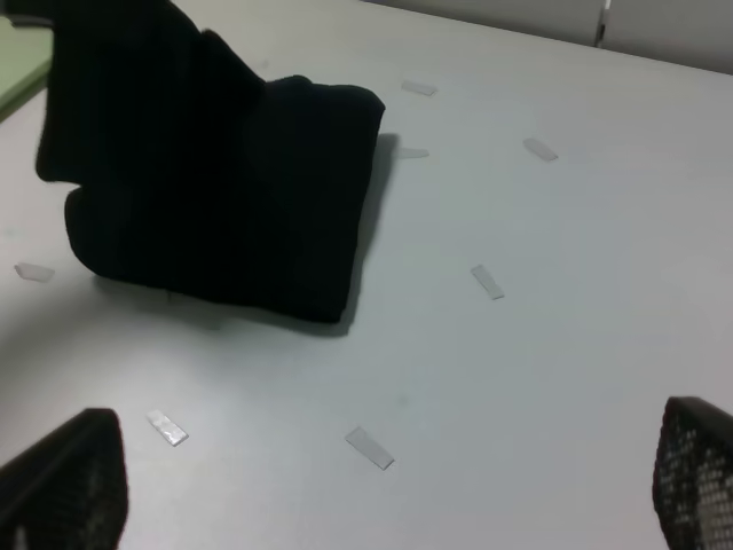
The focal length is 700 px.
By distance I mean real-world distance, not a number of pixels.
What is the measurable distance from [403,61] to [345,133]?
20.1cm

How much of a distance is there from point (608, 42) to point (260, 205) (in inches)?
15.68

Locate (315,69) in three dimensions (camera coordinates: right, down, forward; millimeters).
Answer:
(-51, -195, 662)

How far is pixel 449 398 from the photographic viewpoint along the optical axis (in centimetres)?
42.6

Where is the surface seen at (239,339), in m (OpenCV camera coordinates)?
(-0.085, 0.042, 0.459)

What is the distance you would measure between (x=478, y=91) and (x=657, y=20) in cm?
17.6

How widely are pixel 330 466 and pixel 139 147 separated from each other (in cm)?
21.6

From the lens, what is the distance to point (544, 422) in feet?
1.356

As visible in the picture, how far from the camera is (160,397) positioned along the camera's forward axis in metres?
0.433

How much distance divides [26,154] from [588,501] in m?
0.511

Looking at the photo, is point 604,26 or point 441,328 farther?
point 604,26

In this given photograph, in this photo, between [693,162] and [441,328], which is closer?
[441,328]

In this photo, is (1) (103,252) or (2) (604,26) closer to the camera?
(1) (103,252)

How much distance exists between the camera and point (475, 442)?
406 mm

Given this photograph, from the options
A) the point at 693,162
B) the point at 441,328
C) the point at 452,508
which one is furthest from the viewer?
the point at 693,162

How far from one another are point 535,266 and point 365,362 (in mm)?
143

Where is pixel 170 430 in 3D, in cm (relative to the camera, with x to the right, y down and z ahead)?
(-11.8, 9.2, 41.8)

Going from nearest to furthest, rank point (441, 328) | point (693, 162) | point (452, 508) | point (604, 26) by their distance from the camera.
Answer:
1. point (452, 508)
2. point (441, 328)
3. point (693, 162)
4. point (604, 26)

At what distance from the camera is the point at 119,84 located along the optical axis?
1.259 feet

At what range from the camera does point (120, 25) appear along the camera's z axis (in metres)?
0.365

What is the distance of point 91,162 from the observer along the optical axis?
0.417m

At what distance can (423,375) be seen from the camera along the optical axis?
43.7cm

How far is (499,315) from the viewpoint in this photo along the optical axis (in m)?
0.465
